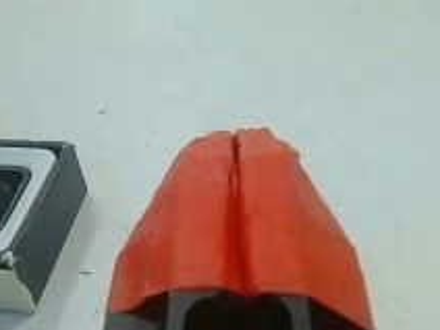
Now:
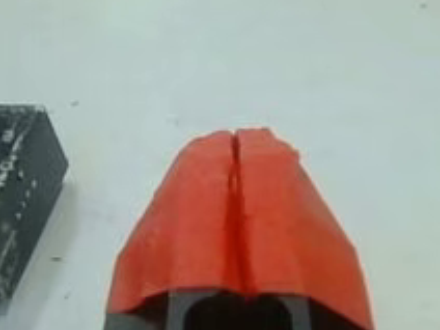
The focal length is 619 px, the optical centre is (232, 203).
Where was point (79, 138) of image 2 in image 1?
[102, 147]
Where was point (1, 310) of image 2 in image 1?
[21, 314]
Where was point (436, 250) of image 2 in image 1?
out of view
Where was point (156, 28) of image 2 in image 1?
[175, 31]
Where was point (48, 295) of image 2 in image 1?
[68, 300]
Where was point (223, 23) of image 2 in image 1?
[241, 27]
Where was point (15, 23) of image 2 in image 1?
[35, 27]
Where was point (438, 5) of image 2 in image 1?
out of view
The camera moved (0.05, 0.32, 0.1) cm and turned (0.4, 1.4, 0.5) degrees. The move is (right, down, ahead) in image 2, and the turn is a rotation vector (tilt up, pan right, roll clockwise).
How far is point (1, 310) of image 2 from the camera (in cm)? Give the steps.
Same point in image 1: (21, 314)
Lens distortion: small
Without the rotation = (21, 314) rotated by (-0.4, -1.4, -0.5) degrees = (5, 321)
Disparity in y = 321 − 310 = 11 px
Pixels from centre = 321 − 203 = 118 px
Depth = (focal length × move down − pixels from centre × move ahead) / disparity = (619 × 0.32 − 118 × 0.1) / 11 = (198.08 − 11.8) / 11 = 186.28 / 11 = 16.9 cm
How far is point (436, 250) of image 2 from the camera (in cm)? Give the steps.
Same point in image 1: out of view, so can't triangulate
Depth by eye ≈ 16.6 cm
